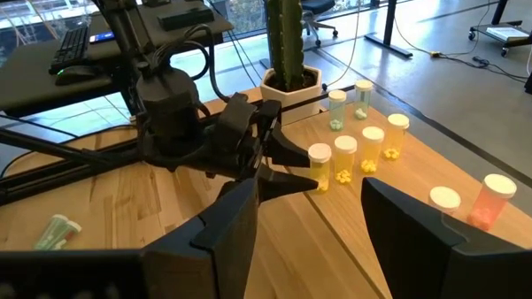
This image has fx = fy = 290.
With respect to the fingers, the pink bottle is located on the right.
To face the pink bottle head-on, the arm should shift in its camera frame down.
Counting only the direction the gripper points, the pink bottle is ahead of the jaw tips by 5.5 in.
